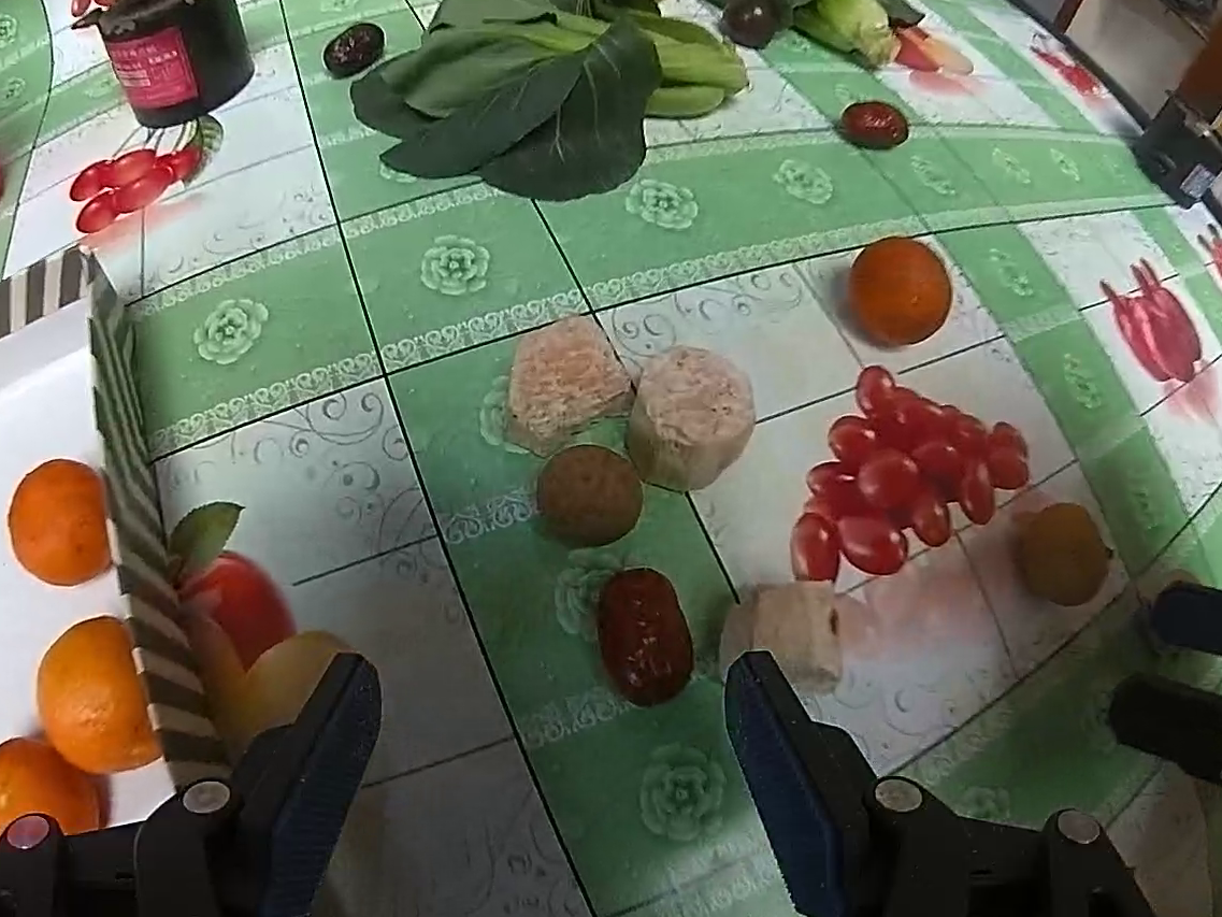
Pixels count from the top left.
Input: Poking the black jar so it moves toward the image's vertical centre line: right or left side?
Output: left
Input: On a mirror-reversed display of this view, which side of the yellow-brown fruit seen at (1060, 553) would the red date show up on, left or right?
Output: right
Input: To push the brown round fruit seen at (589, 495) closer to the yellow-brown fruit seen at (1060, 553), which way in the camera image should the gripper shove it, left or right?
Output: right
Input: Relative to the striped-rim white tray seen at (112, 387), is steering to the left a move toward or away from it?
Output: toward
Input: If the camera wanted to lean toward the black jar, which way would it lean, left or right?
Output: left
